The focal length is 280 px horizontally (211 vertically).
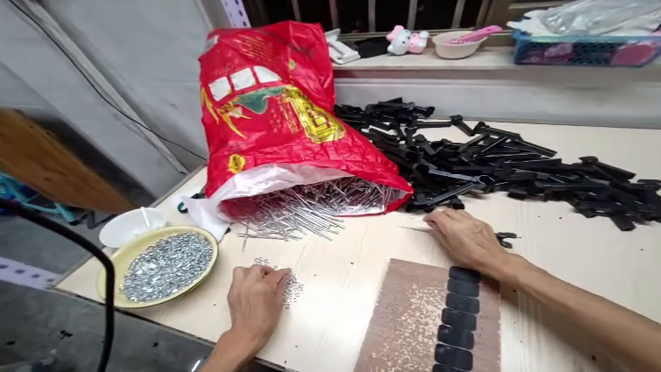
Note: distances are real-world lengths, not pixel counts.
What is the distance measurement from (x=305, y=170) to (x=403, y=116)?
1.487 feet

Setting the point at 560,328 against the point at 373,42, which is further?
the point at 373,42

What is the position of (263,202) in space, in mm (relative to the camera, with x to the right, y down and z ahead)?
(-131, 44, 543)

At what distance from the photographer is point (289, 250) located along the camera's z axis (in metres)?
0.46

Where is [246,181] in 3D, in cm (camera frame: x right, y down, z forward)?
(-13.6, -0.8, 45.2)

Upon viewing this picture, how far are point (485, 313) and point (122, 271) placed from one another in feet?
1.77

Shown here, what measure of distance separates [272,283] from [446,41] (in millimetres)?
768

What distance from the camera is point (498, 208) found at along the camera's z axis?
0.50m

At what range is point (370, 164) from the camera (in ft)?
1.54

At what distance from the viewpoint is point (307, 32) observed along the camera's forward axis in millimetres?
726

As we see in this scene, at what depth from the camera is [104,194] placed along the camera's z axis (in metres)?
1.21

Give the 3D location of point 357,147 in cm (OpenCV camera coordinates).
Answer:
(4.8, -9.0, 52.5)

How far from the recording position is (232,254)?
46.5cm

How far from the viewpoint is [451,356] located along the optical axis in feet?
0.93

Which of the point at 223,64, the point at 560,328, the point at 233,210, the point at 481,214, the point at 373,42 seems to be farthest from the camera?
the point at 373,42

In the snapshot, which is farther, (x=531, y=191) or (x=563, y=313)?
(x=531, y=191)

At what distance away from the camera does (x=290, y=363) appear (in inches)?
12.02

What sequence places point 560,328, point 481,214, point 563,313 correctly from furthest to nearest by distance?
1. point 481,214
2. point 560,328
3. point 563,313

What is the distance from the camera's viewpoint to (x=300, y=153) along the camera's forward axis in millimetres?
515

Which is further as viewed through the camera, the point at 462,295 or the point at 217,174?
the point at 217,174

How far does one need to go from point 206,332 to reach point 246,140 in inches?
17.66

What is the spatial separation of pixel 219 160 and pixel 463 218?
44.9 centimetres

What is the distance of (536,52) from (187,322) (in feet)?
2.94
